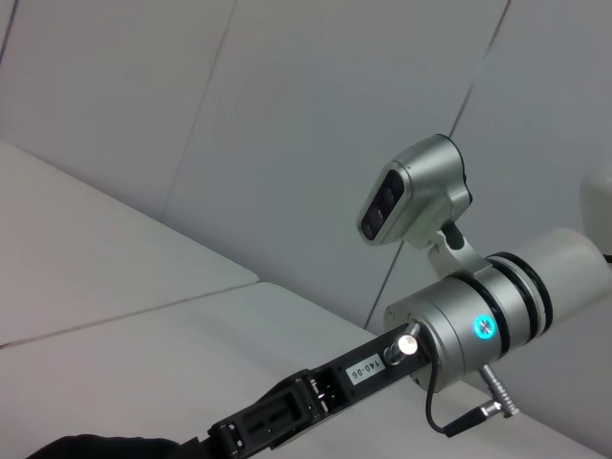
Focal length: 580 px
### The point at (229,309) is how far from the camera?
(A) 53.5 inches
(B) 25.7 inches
B

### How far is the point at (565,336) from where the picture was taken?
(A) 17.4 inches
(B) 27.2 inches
B

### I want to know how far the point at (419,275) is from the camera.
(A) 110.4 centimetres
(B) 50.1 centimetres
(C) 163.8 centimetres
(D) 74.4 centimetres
D

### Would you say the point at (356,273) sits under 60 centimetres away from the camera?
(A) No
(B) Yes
A

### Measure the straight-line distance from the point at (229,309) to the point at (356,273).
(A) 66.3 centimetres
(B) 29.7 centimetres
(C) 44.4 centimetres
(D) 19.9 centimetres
D

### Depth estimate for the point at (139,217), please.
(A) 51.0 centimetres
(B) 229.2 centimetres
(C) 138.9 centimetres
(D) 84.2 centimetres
D

